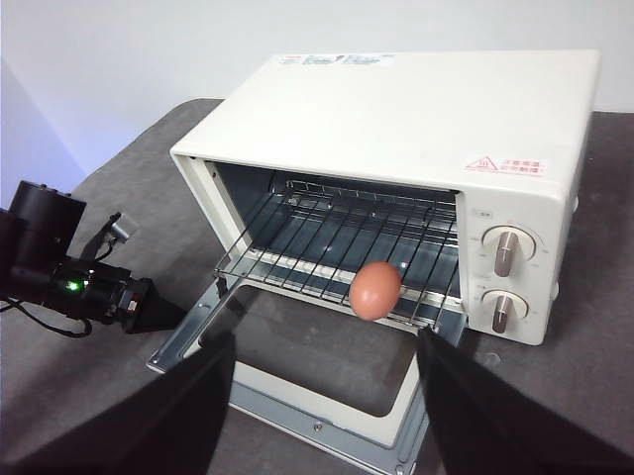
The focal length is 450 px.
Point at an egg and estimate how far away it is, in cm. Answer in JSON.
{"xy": [374, 287], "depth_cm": 42.0}
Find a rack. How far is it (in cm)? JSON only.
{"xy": [304, 242], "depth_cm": 57.7}
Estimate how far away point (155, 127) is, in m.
0.977
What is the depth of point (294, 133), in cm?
41.5
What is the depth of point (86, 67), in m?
1.095
